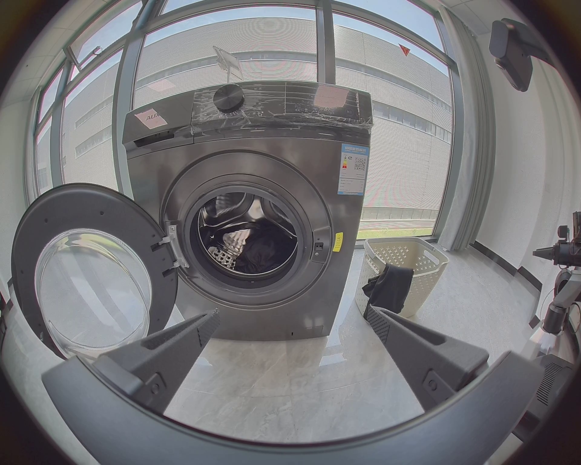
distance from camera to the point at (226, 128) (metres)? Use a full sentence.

As far as I can tell, the point at (226, 128) is 0.262 m from the camera.

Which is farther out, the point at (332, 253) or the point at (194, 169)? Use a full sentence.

Comparing the point at (194, 169) and the point at (332, 253), the more distant object is the point at (332, 253).

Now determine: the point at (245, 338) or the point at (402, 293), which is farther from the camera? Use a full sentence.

Comparing how far the point at (245, 338) and the point at (402, 293) are from the camera, the farther is the point at (245, 338).

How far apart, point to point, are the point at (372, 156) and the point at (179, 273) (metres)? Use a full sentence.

As the crow flies, the point at (372, 156) to the point at (179, 273) is 1.378 m.

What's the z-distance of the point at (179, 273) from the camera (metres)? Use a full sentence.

Along the camera's viewing axis, the point at (179, 273) is 0.406 m out.

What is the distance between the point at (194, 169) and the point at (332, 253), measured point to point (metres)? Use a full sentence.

From the point at (194, 169) to the point at (332, 253) it is 0.390 m.

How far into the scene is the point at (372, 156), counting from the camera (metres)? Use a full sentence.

As far as I can tell, the point at (372, 156) is 1.059 m from the camera.

